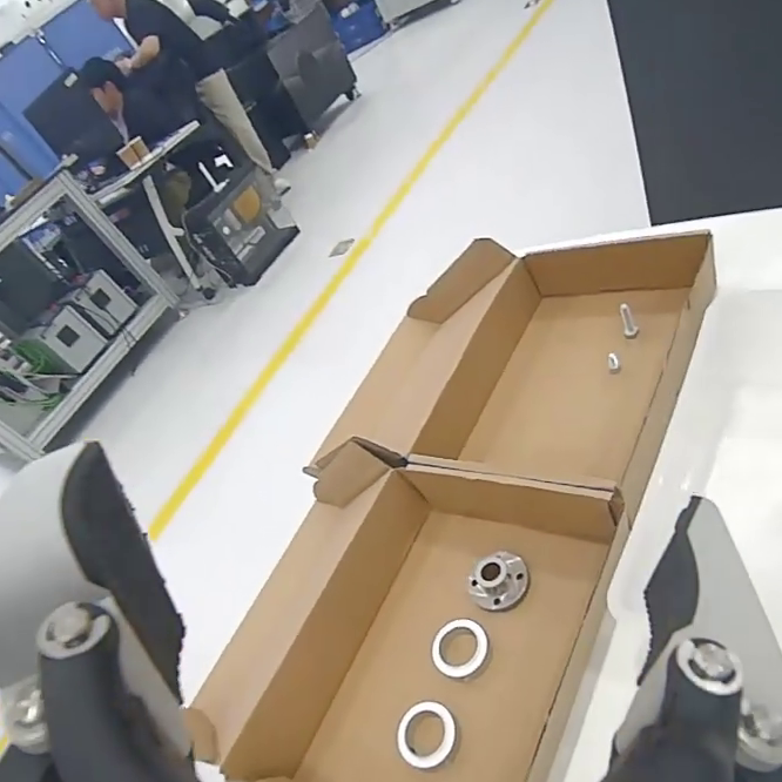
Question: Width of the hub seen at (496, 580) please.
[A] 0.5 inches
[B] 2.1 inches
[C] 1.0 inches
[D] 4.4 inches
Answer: B

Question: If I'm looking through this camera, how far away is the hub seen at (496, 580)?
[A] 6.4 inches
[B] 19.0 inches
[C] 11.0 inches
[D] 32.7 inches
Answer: B

